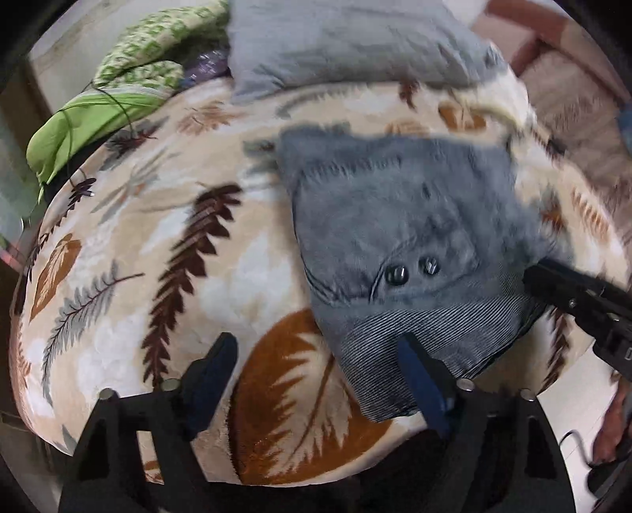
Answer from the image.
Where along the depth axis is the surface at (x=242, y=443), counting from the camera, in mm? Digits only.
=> 134
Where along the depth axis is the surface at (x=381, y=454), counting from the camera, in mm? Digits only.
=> 136
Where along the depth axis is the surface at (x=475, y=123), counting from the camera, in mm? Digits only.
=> 337
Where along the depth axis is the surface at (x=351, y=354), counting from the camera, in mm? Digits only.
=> 129
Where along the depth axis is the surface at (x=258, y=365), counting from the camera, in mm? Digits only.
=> 155
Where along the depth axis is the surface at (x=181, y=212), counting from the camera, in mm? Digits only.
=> 226
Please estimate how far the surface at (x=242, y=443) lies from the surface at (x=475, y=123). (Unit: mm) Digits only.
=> 593
